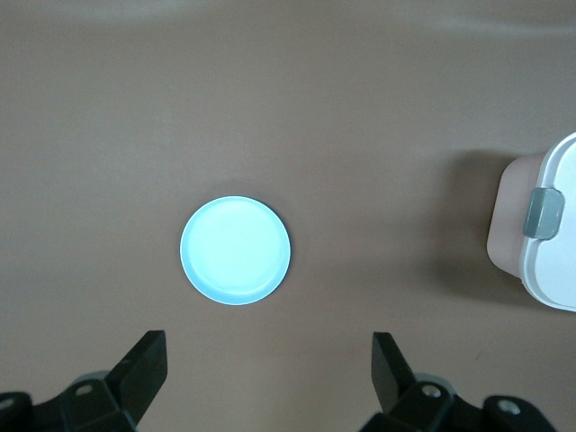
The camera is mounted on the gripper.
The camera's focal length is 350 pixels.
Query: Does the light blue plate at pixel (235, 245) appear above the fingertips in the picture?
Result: yes
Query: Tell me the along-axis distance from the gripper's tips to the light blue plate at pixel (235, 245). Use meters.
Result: 0.440 meters
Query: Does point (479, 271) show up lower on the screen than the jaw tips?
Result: no
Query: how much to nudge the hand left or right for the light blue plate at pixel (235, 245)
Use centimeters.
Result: 8.7 centimeters to the left
